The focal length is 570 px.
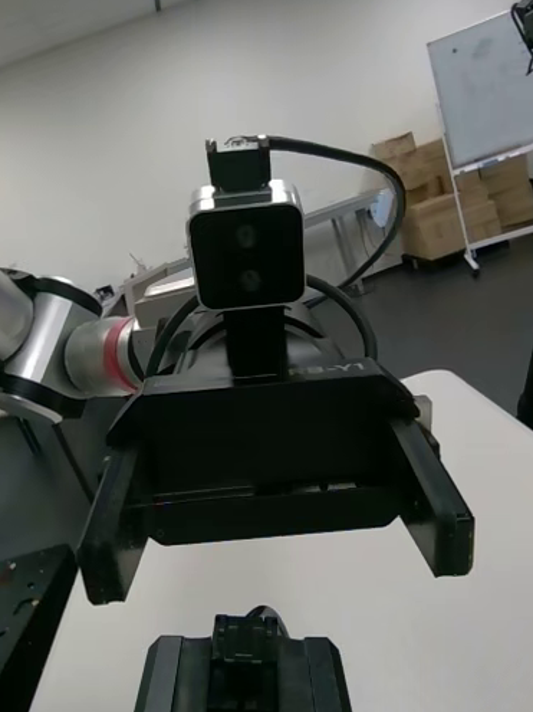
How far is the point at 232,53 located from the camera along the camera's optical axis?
185.51 inches

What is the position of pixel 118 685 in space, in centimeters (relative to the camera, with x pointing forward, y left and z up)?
(60.2, 16.4, -36.5)

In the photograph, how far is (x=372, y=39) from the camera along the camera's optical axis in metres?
4.76

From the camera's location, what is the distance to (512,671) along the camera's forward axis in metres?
0.48

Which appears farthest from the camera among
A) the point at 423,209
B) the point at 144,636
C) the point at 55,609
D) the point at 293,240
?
the point at 423,209

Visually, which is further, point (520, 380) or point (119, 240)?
point (119, 240)

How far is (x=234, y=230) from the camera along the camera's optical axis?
0.20 m

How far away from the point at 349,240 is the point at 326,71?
1.40 metres

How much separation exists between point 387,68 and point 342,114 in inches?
20.06

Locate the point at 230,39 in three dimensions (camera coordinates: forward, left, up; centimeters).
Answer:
(468.7, 29.6, 258.1)

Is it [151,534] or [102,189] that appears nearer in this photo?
[151,534]

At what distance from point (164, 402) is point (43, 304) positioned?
32.6cm

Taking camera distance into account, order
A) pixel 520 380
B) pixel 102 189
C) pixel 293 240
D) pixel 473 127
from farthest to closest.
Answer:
pixel 102 189, pixel 473 127, pixel 520 380, pixel 293 240

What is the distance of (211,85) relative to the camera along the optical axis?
4.75 m

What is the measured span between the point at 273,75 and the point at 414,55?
3.886 feet

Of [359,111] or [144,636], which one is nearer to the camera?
[144,636]

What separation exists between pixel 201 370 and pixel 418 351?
312.9 cm

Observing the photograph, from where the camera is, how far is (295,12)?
4.68 metres

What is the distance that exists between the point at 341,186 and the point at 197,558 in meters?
4.63

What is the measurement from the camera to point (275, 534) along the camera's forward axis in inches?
8.56

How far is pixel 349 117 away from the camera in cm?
488.5

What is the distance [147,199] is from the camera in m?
4.93

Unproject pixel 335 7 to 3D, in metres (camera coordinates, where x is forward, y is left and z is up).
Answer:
(4.687, -0.557, 2.823)
